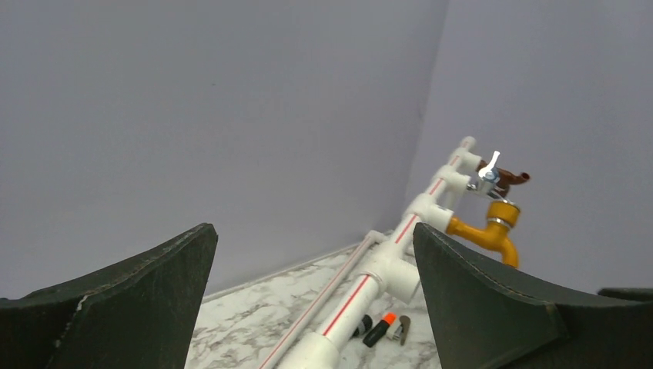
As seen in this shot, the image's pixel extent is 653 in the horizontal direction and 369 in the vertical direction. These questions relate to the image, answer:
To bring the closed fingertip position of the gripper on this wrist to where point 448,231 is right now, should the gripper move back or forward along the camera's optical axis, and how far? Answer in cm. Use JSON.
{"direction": "forward", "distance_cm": 29.8}

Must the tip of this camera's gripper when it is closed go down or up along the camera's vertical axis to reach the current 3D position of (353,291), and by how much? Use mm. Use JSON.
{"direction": "down", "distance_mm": 74}

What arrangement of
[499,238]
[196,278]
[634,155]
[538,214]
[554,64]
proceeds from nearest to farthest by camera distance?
[196,278], [499,238], [634,155], [554,64], [538,214]

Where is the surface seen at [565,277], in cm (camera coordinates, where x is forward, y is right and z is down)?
(77.5, 55.4, 20.9)

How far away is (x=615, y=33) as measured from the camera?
2.052 ft

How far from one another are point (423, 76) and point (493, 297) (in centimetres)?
91.0

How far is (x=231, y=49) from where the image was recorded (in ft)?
1.882

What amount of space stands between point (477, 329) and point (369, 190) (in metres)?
0.888

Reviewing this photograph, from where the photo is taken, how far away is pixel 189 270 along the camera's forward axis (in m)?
0.119

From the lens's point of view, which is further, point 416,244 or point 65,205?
point 65,205

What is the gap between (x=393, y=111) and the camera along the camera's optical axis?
887 millimetres

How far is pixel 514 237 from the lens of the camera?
85.7cm

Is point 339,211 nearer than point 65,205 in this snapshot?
No

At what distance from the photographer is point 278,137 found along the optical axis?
711mm

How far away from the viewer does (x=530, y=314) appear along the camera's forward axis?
0.215ft

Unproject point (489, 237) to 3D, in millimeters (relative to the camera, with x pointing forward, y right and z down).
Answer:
(427, 205, 63)

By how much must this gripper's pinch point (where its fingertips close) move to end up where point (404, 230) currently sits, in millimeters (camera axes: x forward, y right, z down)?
(248, 97, 31)

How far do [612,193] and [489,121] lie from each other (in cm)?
30.5

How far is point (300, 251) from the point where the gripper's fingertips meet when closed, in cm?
78.4

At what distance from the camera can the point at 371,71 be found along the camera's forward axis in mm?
781

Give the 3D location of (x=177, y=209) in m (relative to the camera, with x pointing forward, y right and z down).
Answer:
(0.652, -0.298, 0.041)

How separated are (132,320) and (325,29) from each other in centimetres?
67.8

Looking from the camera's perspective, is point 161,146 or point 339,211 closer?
point 161,146

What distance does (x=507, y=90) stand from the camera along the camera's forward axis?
799mm

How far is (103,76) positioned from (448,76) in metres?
0.799

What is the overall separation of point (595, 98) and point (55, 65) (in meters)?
0.939

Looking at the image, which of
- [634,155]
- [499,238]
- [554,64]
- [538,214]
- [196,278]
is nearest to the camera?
[196,278]
